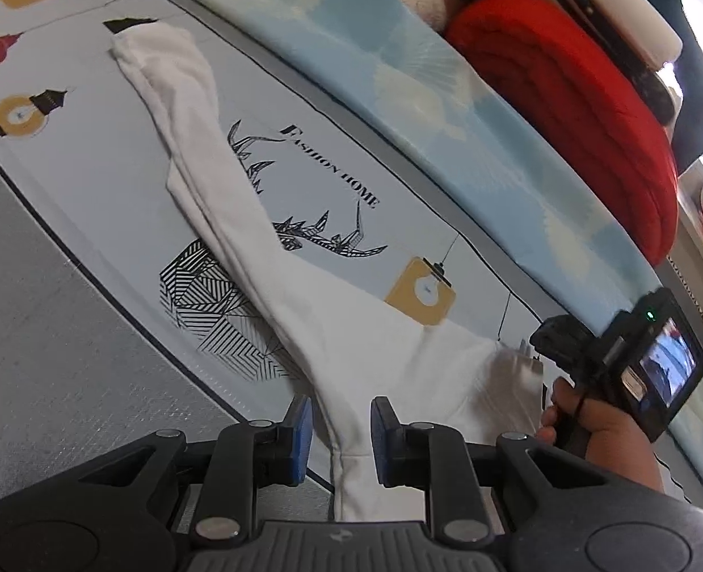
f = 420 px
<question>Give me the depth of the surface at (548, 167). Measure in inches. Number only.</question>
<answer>23.5</answer>
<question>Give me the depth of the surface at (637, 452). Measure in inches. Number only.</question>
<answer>8.8</answer>
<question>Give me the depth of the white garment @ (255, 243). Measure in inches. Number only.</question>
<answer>12.1</answer>
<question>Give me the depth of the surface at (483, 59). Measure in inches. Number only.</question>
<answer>22.8</answer>
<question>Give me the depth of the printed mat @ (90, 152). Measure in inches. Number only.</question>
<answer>11.1</answer>
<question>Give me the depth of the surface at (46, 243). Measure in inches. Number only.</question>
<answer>9.2</answer>
